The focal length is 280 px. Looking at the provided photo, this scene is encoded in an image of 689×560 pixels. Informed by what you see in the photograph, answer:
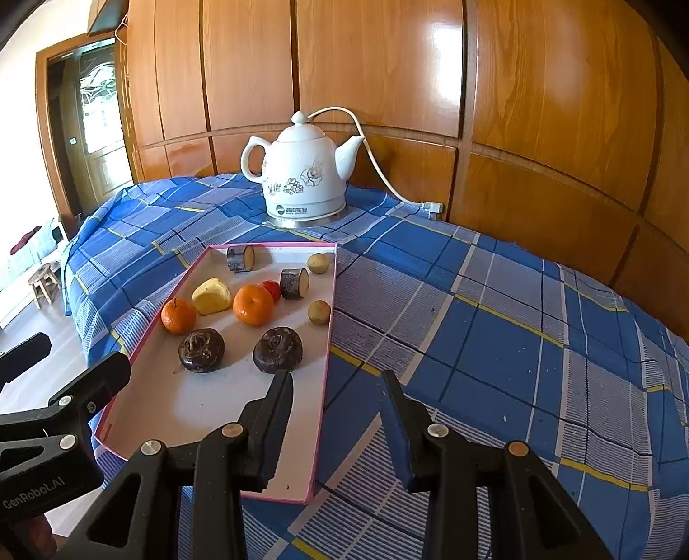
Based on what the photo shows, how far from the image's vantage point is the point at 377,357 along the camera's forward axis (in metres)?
0.254

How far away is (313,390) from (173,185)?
0.861m

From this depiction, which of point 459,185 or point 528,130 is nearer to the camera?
point 528,130

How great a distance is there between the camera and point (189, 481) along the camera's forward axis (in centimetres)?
5.6

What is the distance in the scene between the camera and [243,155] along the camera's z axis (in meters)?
0.472

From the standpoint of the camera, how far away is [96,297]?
0.307 meters

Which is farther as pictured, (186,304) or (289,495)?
(186,304)

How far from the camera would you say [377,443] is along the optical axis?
0.184 m

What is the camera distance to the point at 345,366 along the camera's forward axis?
244 millimetres

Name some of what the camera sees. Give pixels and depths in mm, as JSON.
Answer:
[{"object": "small red fruit", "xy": [272, 289], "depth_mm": 297}, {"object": "white ceramic kettle", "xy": [302, 172], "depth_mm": 417}, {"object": "pink-rimmed white tray", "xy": [204, 403], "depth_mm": 201}]

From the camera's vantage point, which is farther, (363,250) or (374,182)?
(374,182)

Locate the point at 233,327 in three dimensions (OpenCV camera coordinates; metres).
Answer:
(-0.117, 0.050, 0.275)

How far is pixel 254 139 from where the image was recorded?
44.9cm

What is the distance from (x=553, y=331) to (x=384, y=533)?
12.12 inches

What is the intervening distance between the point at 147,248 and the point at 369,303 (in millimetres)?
404

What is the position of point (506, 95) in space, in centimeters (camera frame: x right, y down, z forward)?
(27.7, -32.2, 33.8)

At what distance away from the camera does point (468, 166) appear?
0.456 metres

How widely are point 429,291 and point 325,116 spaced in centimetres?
46.0
